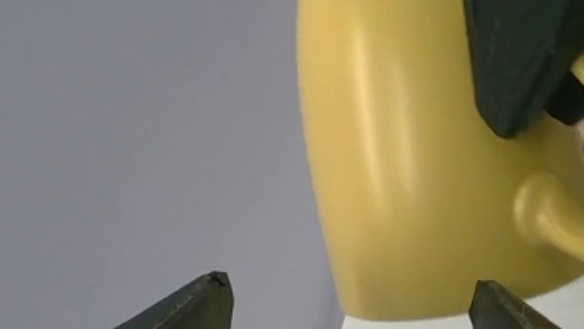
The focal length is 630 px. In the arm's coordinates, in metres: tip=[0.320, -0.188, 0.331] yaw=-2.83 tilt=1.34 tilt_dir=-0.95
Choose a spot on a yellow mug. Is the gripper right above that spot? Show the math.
Yellow mug: pixel (432, 206)
Going straight down, the gripper lands at: (400, 301)
Offset right in the picture: about 0.016 m
Offset up in the picture: about 0.021 m
Picture right, in the arm's axes = (cos(yaw), sin(yaw)) = (cos(-2.83), sin(-2.83)) = (-0.952, -0.307)
Picture up, in the arm's axes = (-sin(yaw), cos(yaw)) = (0.307, -0.952)
Move = offset right * picture right + offset up * picture up = 0.016 * (-0.952, -0.307) + 0.021 * (0.307, -0.952) = (-0.009, -0.025) m
New position = tip + move = (0.320, -0.188) + (-0.009, -0.025) = (0.311, -0.213) m
Length of the move = sqrt((-0.009)^2 + (-0.025)^2) = 0.027 m
Lined up (within 0.02 m)? 0.027 >= 0.02, so no
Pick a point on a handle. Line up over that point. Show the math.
Handle: pixel (553, 215)
Going straight down, the gripper lands at: (400, 301)
Offset right in the picture: about 0.036 m
Offset up in the picture: about 0.018 m
Picture right, in the arm's axes = (cos(yaw), sin(yaw)) = (cos(-2.83), sin(-2.83)) = (-0.952, -0.307)
Picture up, in the arm's axes = (-sin(yaw), cos(yaw)) = (0.307, -0.952)
Move = offset right * picture right + offset up * picture up = 0.036 * (-0.952, -0.307) + 0.018 * (0.307, -0.952) = (-0.029, -0.028) m
New position = tip + move = (0.320, -0.188) + (-0.029, -0.028) = (0.291, -0.216) m
Length of the move = sqrt((-0.029)^2 + (-0.028)^2) = 0.040 m
Lined up before moving (within 0.02 m)? 0.040 >= 0.02, so no
